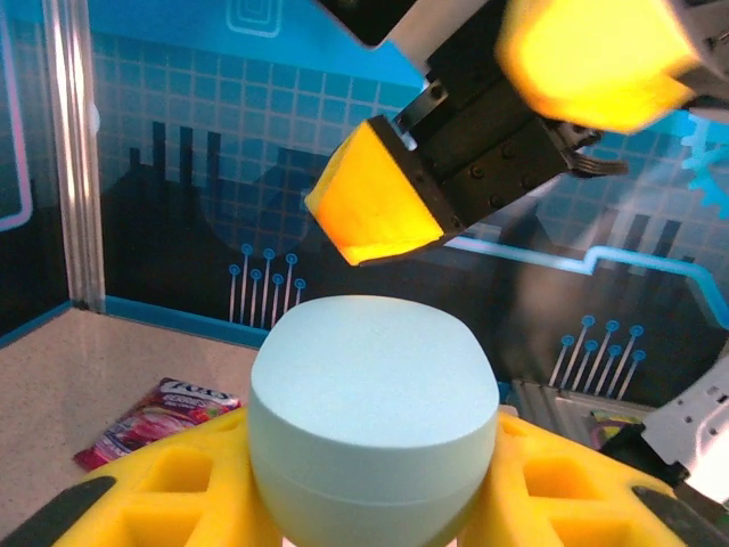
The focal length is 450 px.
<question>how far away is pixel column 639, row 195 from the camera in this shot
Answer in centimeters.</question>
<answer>about 59.3 cm</answer>
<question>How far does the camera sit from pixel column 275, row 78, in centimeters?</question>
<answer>about 60.5 cm</answer>
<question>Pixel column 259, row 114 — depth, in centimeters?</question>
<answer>about 62.6 cm</answer>
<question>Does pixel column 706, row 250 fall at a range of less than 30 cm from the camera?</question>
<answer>no</answer>
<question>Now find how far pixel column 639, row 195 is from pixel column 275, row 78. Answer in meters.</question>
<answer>about 0.520 m</answer>
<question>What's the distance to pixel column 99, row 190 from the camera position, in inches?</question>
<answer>about 27.6 in</answer>
